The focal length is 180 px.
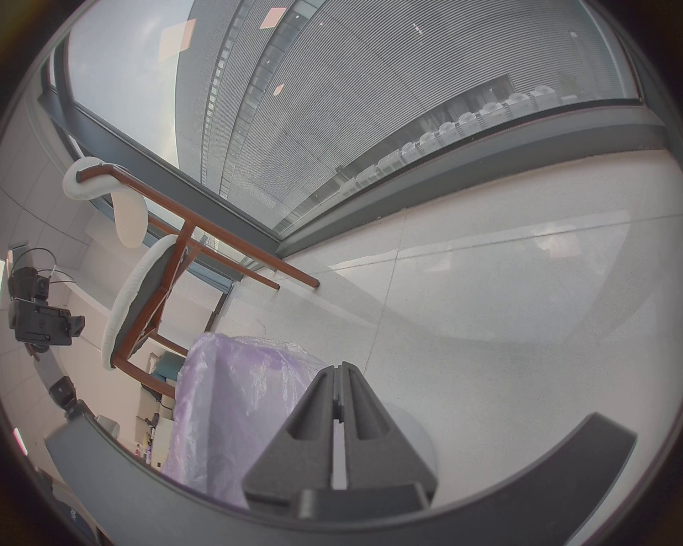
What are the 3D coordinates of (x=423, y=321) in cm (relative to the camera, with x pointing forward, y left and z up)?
(24.4, -11.7, -6.7)

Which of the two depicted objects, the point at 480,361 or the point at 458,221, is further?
the point at 458,221

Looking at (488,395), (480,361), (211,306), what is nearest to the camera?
(488,395)

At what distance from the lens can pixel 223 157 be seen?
1.767 ft

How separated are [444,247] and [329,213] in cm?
41.9

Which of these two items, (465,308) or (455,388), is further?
(465,308)

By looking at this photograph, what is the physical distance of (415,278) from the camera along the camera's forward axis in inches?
11.47

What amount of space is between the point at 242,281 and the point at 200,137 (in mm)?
1673

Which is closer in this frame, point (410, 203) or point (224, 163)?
point (410, 203)

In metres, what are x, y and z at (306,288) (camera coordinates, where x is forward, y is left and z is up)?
(0.583, 0.110, -0.047)

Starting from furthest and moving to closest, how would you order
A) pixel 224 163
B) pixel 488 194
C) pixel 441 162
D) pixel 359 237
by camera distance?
1. pixel 224 163
2. pixel 359 237
3. pixel 441 162
4. pixel 488 194

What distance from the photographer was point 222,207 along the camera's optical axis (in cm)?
78.4

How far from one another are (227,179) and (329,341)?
755 millimetres

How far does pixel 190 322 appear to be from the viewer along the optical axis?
240.4 cm

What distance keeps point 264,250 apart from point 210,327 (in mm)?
2575

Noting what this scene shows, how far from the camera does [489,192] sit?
0.242 m

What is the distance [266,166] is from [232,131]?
0.162 metres

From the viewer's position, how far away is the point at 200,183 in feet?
2.327

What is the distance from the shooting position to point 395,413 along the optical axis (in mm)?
201

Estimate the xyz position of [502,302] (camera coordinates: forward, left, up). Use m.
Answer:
(0.172, -0.189, -0.034)

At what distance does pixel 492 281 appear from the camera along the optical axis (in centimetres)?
19.1

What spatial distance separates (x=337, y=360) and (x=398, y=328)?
145 millimetres

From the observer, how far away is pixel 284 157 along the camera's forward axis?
1.579 ft
